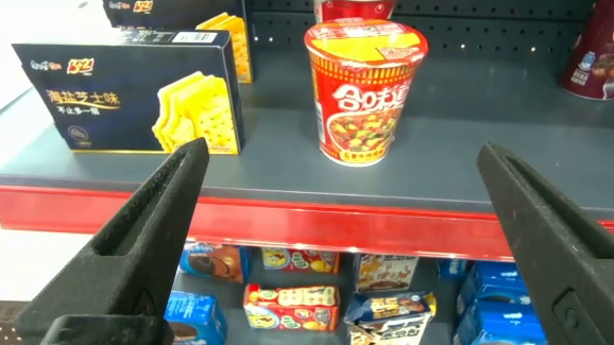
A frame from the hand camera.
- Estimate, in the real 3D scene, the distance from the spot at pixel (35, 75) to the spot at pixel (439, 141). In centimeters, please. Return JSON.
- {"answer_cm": 34.8}
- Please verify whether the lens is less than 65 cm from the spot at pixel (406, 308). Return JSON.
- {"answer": true}
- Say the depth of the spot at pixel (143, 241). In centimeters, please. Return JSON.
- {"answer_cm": 8.1}
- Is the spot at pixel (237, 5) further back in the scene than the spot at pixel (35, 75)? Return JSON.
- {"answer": true}
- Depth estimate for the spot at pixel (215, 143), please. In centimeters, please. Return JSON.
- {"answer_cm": 30.4}
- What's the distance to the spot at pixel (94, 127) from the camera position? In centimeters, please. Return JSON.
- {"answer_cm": 30.5}
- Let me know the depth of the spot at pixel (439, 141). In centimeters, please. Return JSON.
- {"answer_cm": 32.5}
